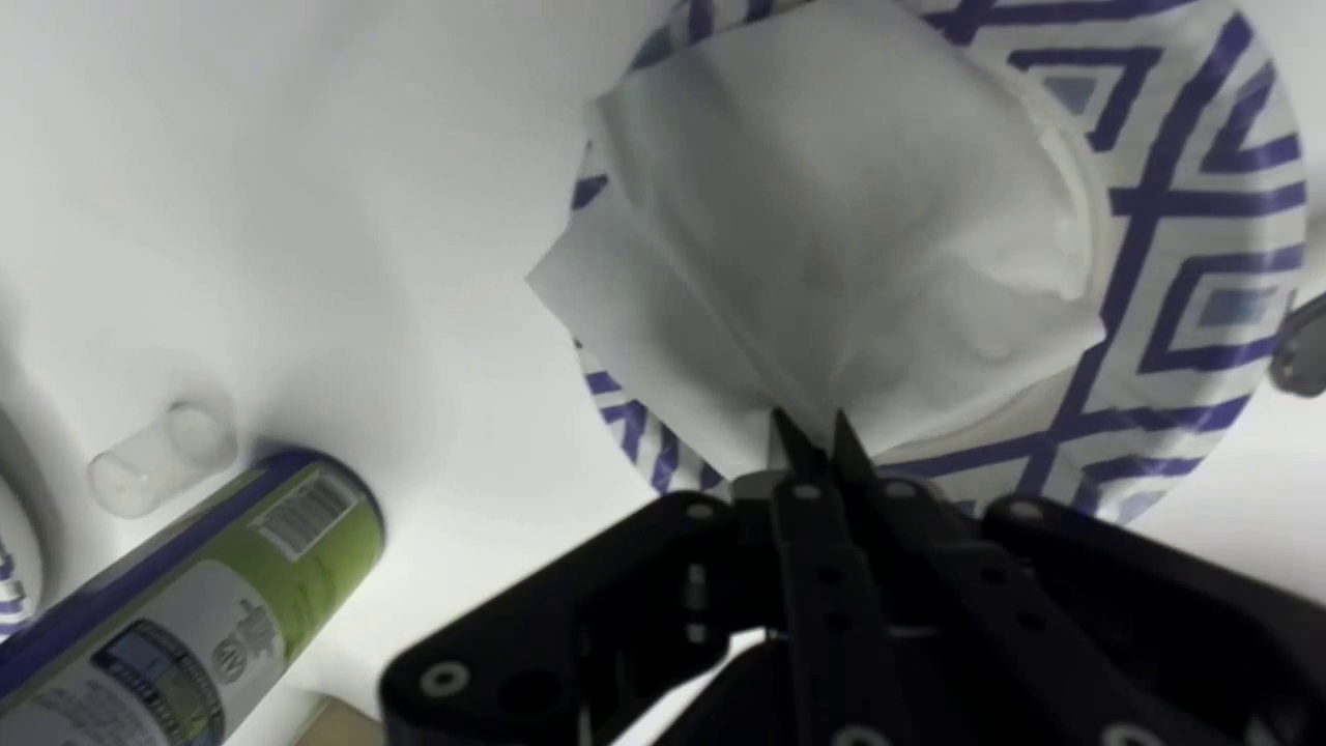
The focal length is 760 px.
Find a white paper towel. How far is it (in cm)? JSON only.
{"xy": [816, 262], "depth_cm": 16.3}
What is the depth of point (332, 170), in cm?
21.0
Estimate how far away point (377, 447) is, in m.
0.24
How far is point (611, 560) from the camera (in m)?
0.11
